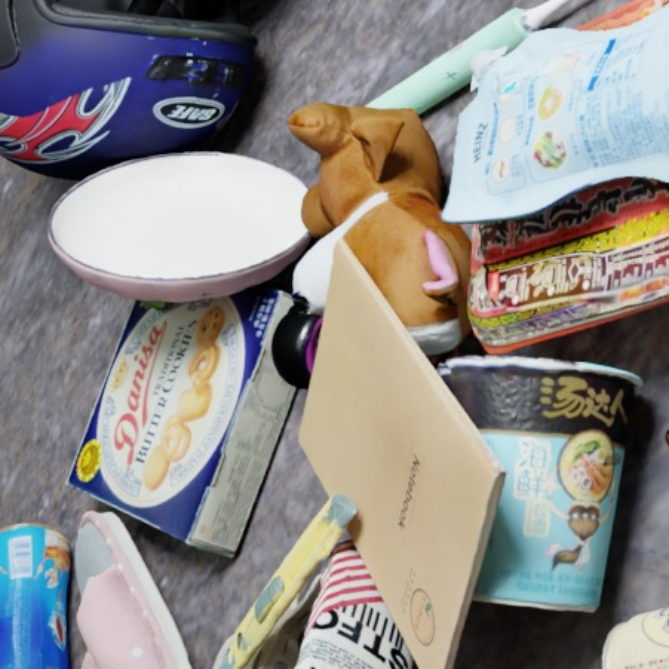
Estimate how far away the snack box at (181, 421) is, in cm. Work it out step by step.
Edges: (263, 287), (172, 538)
Real size ≈ 19.4 cm
Apparent size = √((263 − 172)² + (538 − 287)²) = 267 px
Focal length ≈ 1360 px
Distance from the camera = focal length × real size / apparent size = 1360 × 19.4 / 267 = 98.8 cm
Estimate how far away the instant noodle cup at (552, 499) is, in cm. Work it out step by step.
Edges: (537, 357), (537, 609)
Real size ≈ 13.0 cm
Apparent size = 609 − 357 = 252 px
Distance from the camera = focal length × real size / apparent size = 1360 × 13.0 / 252 = 70.2 cm
